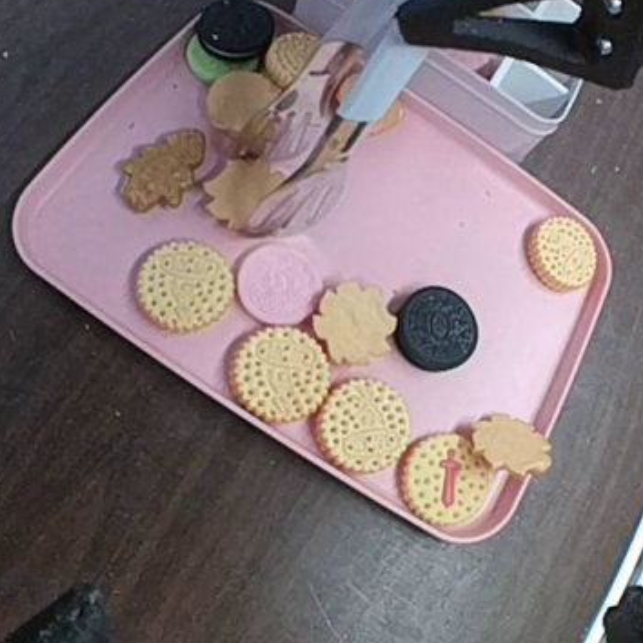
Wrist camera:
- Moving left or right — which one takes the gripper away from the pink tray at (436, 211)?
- left
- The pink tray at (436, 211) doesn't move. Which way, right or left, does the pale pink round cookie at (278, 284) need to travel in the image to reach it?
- right
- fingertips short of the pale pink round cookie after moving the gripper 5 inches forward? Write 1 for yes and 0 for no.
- 1
